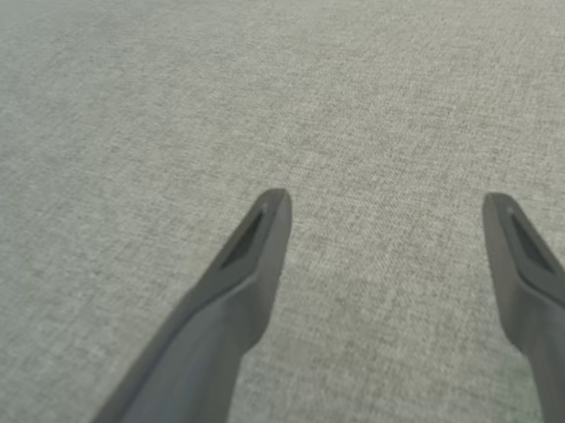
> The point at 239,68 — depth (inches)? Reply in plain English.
From where the picture was taken, the point at 239,68 is about 7.9 in away.
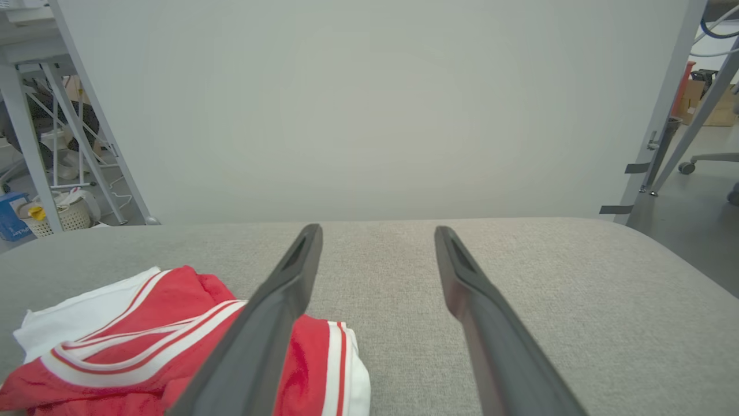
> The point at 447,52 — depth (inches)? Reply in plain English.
From where the picture was taken, the point at 447,52 is about 18.3 in away.
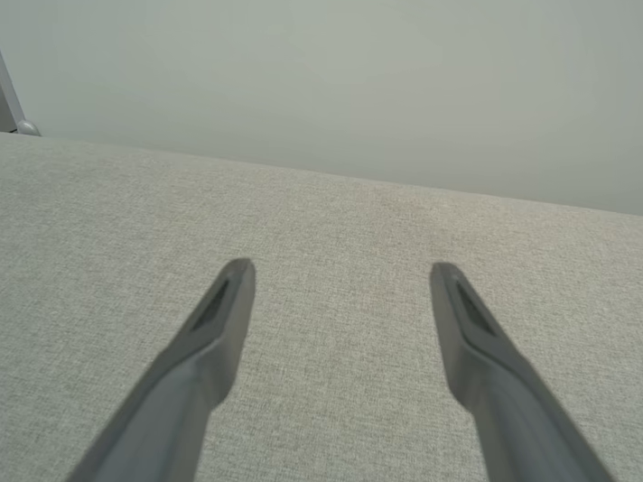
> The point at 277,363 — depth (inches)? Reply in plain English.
From where the picture was taken, the point at 277,363 is about 9.6 in away.
